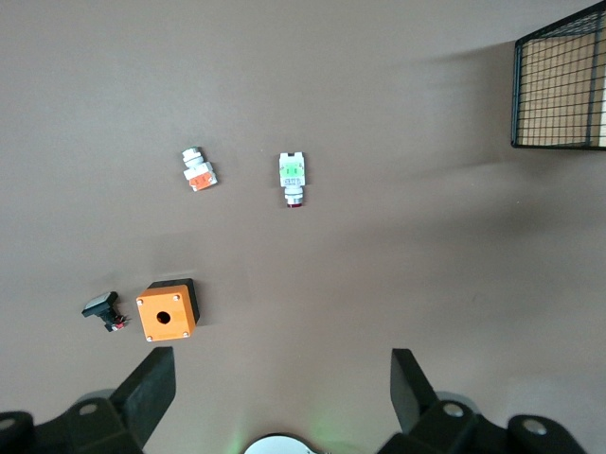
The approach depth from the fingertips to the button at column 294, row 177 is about 40.1 cm.
